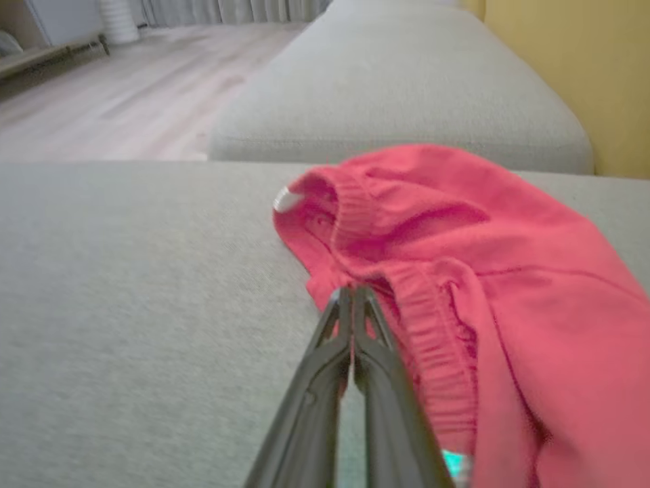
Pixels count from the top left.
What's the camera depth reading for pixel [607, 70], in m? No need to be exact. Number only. 0.5
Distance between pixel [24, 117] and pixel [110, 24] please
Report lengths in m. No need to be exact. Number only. 1.5
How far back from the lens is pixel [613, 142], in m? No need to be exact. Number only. 0.4
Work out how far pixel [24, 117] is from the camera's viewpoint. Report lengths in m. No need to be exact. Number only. 1.7
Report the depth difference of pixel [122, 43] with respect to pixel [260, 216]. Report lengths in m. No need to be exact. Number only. 2.6
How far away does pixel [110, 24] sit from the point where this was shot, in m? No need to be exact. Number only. 2.7
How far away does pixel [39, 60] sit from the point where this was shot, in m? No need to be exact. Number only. 2.4
